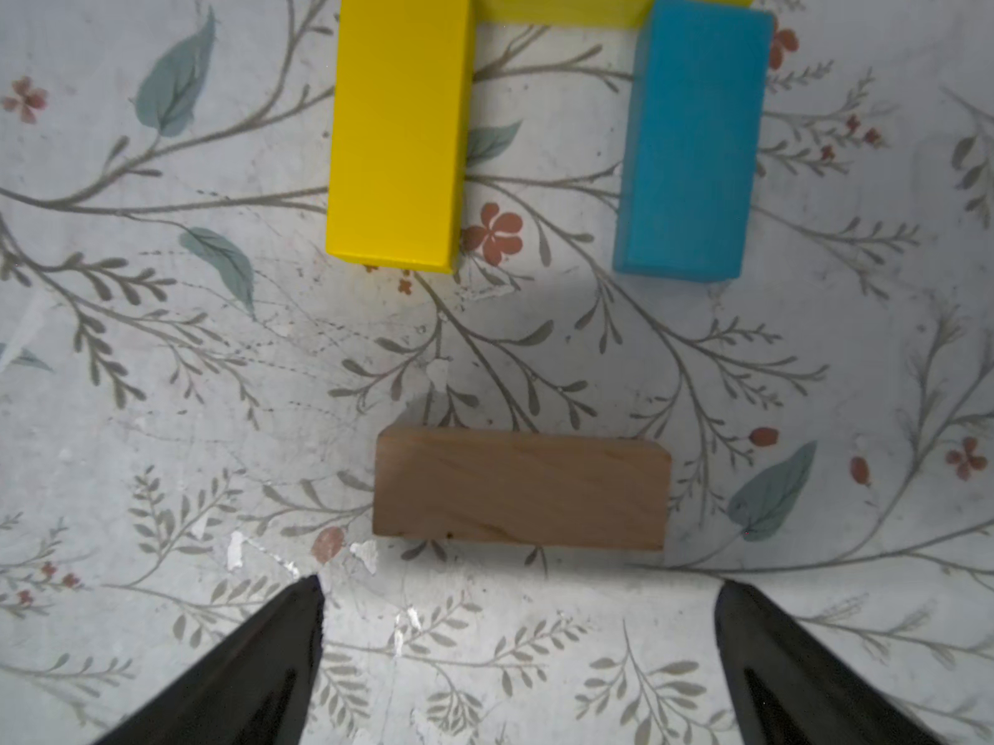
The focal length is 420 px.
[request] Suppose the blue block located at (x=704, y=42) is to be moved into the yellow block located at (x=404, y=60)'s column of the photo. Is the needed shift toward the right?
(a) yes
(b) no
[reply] (b)
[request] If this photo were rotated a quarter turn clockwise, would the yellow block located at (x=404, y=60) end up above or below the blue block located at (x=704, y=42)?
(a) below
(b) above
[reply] (b)
